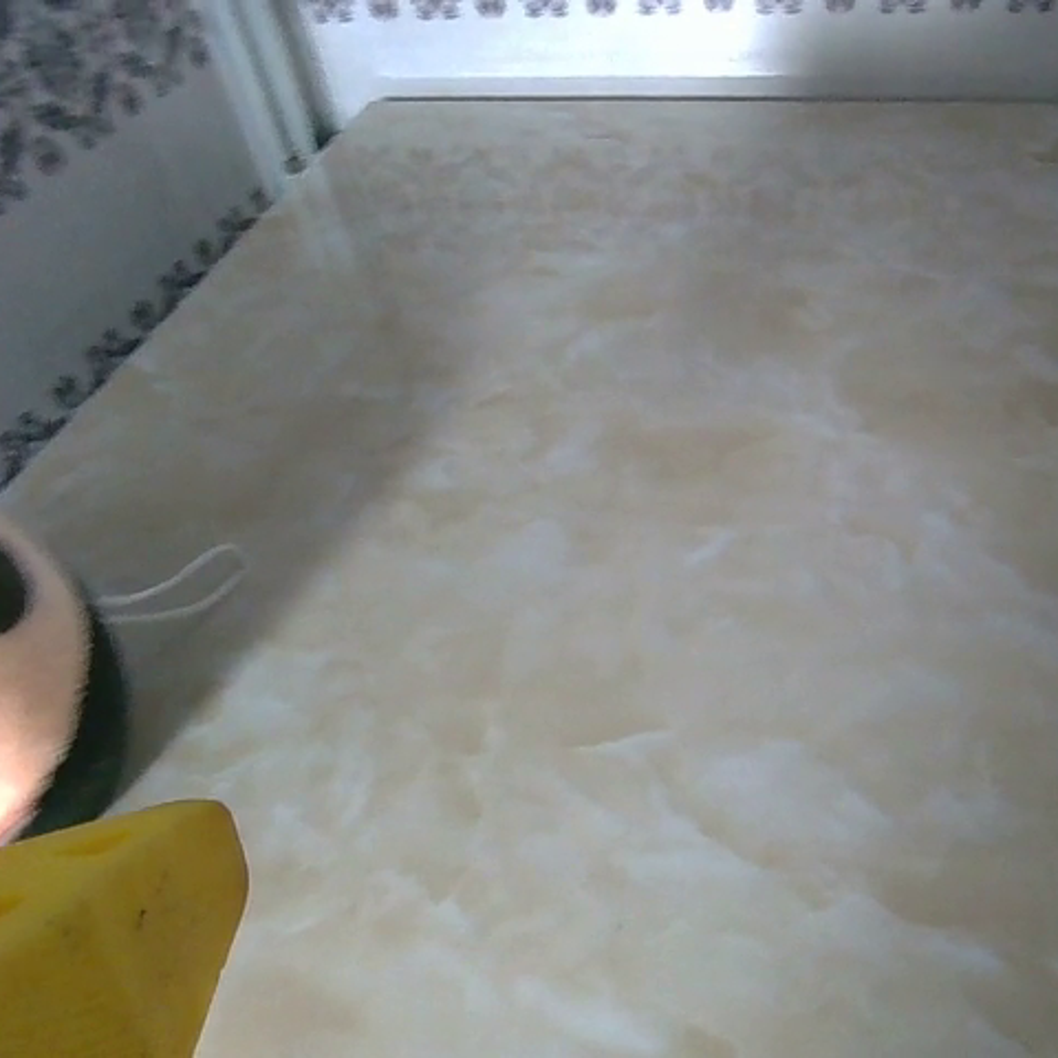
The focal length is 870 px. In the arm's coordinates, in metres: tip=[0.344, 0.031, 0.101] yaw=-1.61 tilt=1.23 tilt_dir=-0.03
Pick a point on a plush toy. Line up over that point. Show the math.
Plush toy: at (27, 684)
Where the gripper would land: below the picture
Error right in the picture ≈ -0.114 m
Error up in the picture ≈ 0.045 m
Picture right, in the arm's axes = (cos(yaw), sin(yaw)) = (cos(-1.61), sin(-1.61)) = (-0.039, -0.999)
Picture up, in the arm's axes = (-sin(yaw), cos(yaw)) = (0.999, -0.039)
Move = error right × picture right + error up × picture up = -0.114 × (-0.039, -0.999) + 0.045 × (0.999, -0.039) = (0.049, 0.112) m
New position = tip + move = (0.344, 0.031) + (0.049, 0.112) = (0.393, 0.143) m
Distance to move = √(0.049² + 0.112²) = 0.122 m
Lined up already (within 0.02 m)? 0.122 ≥ 0.02, so no
